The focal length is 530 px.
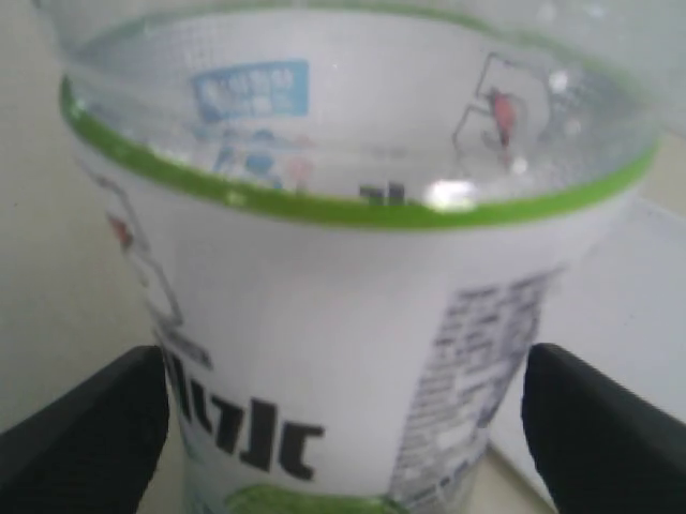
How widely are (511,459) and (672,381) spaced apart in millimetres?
79

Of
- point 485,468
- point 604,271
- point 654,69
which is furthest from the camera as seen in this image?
point 654,69

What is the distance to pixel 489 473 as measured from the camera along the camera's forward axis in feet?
0.573

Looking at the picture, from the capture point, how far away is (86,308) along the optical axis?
0.749 feet

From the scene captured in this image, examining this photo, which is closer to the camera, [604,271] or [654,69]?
[604,271]

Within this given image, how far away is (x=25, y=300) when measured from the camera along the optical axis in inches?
9.11

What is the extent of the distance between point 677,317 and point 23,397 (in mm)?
268

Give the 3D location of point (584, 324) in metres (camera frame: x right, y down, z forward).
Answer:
(0.105, 0.040, 0.230)

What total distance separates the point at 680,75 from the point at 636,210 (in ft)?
0.437

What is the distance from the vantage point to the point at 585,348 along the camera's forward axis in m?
0.219

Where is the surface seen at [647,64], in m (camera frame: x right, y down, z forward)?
(0.216, -0.119, 0.376)

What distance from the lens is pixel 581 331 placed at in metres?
0.227

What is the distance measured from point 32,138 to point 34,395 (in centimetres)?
21.5

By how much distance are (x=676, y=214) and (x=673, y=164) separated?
0.067m

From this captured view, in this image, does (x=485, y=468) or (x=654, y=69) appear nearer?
(x=485, y=468)

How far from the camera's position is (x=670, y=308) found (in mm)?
241

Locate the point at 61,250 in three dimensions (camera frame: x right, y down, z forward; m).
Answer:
(-0.136, 0.008, 0.259)

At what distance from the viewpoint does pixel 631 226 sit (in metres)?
0.291

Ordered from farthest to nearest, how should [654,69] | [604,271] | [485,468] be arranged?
1. [654,69]
2. [604,271]
3. [485,468]

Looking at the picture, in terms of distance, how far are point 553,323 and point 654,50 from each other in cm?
25.6

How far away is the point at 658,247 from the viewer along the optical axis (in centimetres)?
27.7

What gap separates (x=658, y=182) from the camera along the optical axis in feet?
1.092
